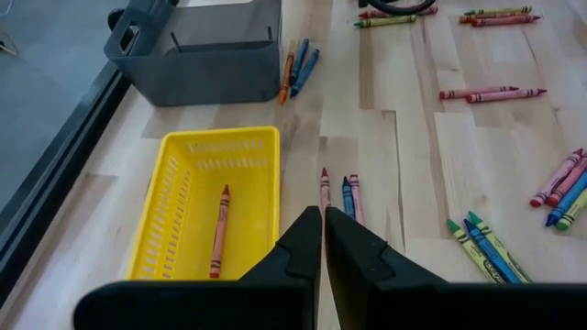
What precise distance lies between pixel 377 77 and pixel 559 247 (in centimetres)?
25.9

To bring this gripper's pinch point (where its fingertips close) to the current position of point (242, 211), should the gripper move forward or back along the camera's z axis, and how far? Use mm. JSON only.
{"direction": "forward", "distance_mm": 188}

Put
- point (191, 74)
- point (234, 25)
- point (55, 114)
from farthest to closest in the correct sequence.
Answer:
point (55, 114) > point (234, 25) > point (191, 74)

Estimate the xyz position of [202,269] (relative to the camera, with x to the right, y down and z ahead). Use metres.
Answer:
(-0.086, 0.092, 0.270)

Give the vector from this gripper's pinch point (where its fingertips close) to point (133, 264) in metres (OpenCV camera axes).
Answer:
(-0.132, 0.054, 0.112)

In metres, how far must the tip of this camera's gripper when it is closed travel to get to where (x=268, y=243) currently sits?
0.18

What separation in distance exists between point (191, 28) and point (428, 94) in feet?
1.13

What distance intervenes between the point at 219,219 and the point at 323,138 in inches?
5.68

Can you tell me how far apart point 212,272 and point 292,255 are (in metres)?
0.22

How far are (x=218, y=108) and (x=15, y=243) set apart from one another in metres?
0.24

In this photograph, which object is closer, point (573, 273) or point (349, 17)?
point (573, 273)

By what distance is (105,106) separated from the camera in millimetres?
376

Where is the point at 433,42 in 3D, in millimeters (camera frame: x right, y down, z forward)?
(192, -176, 413)

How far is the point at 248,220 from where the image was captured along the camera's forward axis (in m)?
0.29

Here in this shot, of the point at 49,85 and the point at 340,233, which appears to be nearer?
the point at 340,233

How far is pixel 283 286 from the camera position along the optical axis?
0.114 ft

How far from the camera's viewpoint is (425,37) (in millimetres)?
421

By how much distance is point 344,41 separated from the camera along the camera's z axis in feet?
1.40

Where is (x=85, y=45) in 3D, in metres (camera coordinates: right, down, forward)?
(-1.385, -0.806, 1.935)

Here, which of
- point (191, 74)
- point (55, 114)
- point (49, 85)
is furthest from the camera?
point (49, 85)

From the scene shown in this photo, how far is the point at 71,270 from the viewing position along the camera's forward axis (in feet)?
0.92

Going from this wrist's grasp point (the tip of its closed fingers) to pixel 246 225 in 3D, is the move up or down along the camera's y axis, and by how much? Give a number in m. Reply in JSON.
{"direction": "down", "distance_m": 0.038}

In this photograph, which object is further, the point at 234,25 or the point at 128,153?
the point at 234,25

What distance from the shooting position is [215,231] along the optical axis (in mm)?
287

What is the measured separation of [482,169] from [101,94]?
46.2cm

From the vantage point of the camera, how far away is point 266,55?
1.052 ft

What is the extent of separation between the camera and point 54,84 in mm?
1749
